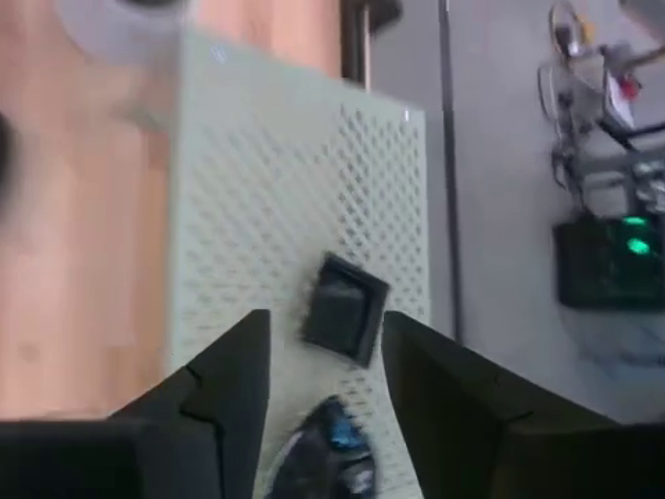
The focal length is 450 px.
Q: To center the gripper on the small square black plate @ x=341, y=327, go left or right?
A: right
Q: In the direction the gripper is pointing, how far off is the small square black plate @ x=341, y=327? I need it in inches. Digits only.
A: 6.9
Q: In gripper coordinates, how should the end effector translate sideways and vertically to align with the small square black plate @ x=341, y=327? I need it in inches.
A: right 1.1, then down 3.9
